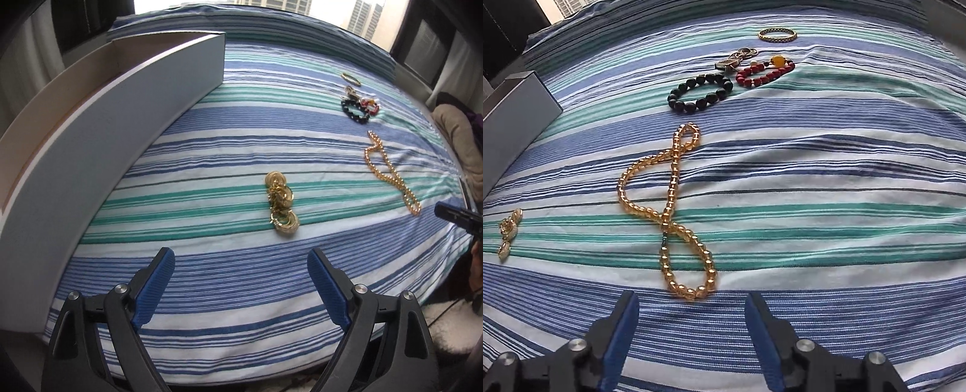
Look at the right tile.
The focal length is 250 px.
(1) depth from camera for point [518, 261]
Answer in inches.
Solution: 7.6 inches.
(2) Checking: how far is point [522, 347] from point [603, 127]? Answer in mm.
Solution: 269 millimeters.
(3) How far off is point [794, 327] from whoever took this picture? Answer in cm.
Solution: 13.0 centimeters.
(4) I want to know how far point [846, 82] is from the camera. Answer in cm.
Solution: 25.3 centimeters.
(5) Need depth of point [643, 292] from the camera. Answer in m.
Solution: 0.158 meters.
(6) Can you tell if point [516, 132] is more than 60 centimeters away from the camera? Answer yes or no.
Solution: No.
